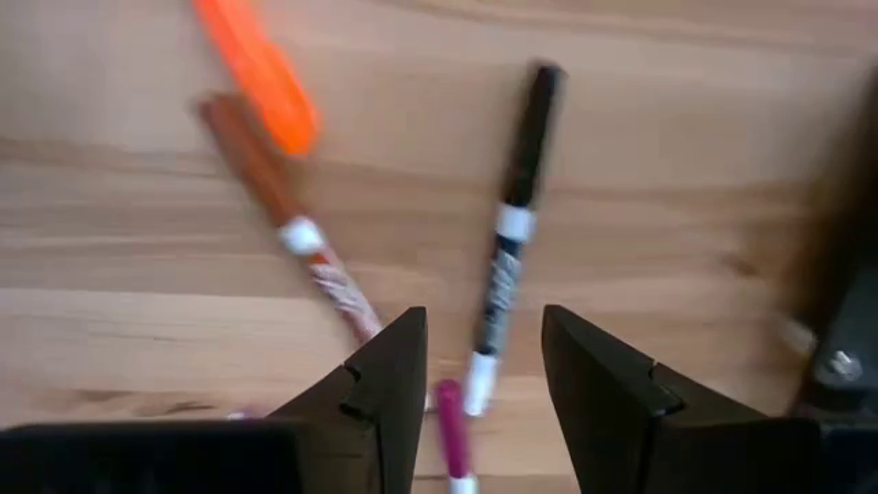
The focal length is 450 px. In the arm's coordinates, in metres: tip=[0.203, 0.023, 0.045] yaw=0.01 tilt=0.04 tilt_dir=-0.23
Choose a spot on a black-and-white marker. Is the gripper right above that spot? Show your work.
Black-and-white marker: pixel (508, 240)
Where the gripper would land: (470, 236)
Error right in the image: about 0.013 m
Error up in the image: about 0.000 m
Image right, in the arm's axes = (cos(yaw), sin(yaw)) = (cos(0.01), sin(0.01)) = (1.000, 0.010)
Image up, in the arm's axes = (-sin(yaw), cos(yaw)) = (-0.010, 1.000)
Move = error right * image right + error up * image up = 0.013 * (1.000, 0.010) + 0.000 * (-0.010, 1.000) = (0.013, 0.000) m
Goal = tip + move = (0.203, 0.023) + (0.013, 0.000) = (0.216, 0.023) m
Length of the move = sqrt(0.013^2 + 0.000^2) = 0.013 m
Lined up (within 0.02 m)? 0.013 < 0.02, so yes
